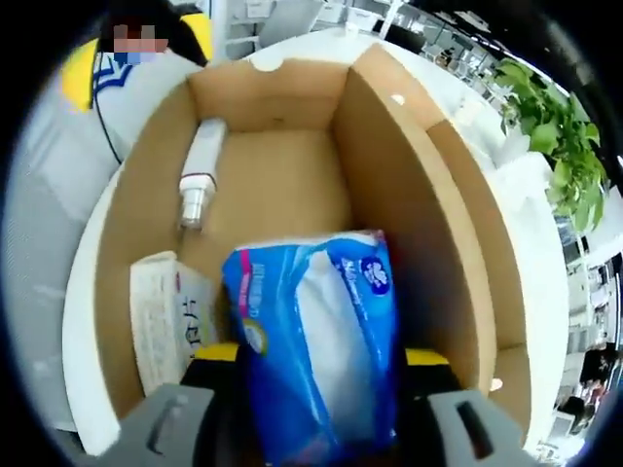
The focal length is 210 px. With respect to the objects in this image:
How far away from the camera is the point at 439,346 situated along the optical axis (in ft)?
0.26

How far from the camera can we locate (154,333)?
63mm

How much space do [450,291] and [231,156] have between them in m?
0.20

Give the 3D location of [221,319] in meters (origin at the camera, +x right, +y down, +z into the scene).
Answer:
(-0.069, 0.048, 0.125)

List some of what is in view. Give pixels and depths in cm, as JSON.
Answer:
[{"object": "pack", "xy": [315, 350], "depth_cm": 7.4}, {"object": "small white carton", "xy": [171, 326], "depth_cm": 6.7}, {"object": "white tube", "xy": [199, 175], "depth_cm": 12.9}]

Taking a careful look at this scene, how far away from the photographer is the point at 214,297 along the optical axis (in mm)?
128

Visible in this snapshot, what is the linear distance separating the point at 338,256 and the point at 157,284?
3.34 inches

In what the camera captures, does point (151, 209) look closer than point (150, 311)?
No

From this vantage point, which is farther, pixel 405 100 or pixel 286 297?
pixel 405 100

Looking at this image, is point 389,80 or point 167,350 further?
point 389,80

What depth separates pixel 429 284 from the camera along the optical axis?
0.09 meters

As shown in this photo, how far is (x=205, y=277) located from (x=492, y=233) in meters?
0.26

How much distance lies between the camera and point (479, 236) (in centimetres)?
17.4

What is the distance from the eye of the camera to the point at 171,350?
0.06 meters

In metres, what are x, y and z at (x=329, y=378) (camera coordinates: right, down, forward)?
(0.004, 0.051, 0.070)

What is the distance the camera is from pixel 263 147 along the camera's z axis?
0.18 meters

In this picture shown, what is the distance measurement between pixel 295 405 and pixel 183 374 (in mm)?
51

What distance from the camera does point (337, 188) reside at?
0.593 feet
